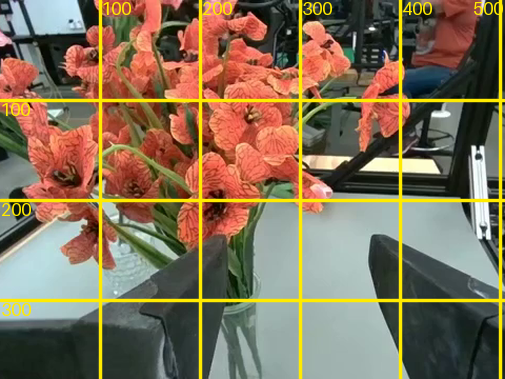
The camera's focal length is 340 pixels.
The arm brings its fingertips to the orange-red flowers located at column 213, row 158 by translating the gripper 3 cm left, 3 cm up and 2 cm forward.
